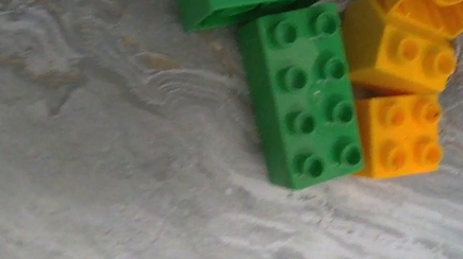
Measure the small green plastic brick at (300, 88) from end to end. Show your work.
Physical size ≈ 6.1 cm
Edges: (285, 13), (320, 181)
Apparent size = √((320 - 285)² + (181 - 13)²) = 172 px
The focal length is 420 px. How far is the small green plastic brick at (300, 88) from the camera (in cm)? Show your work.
Distance = focal length × physical size / apparent size = 420 × 6.1 / 172 = 14.9 cm
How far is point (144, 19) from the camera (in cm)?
15.3
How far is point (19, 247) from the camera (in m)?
0.150
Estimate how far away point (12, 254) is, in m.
0.149
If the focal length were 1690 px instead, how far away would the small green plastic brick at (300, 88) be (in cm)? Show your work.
Distance = focal length × physical size / apparent size = 1690 × 6.1 / 172 = 59.9 cm
